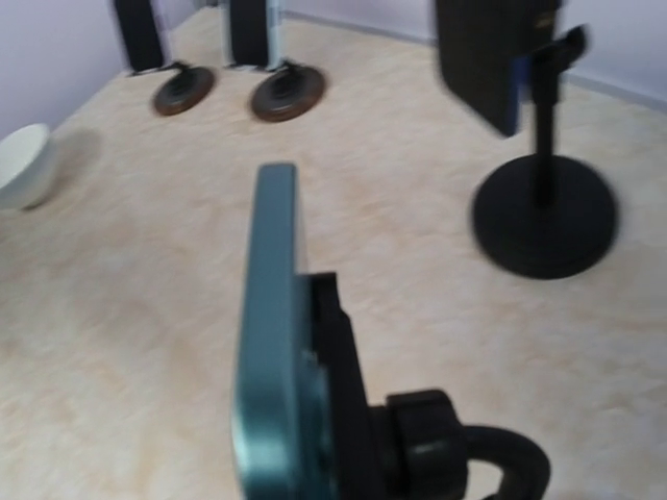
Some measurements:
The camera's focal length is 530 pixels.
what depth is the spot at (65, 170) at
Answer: It's roughly 0.652 meters from the lens.
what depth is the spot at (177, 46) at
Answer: It's roughly 0.765 meters from the lens.
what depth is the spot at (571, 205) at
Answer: It's roughly 0.368 meters from the lens.
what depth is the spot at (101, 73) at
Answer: It's roughly 0.798 meters from the lens.
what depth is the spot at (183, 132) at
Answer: It's roughly 0.610 meters from the lens.
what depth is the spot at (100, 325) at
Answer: It's roughly 0.467 meters from the lens.
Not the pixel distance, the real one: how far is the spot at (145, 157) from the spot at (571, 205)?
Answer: I'd say 0.466 meters.
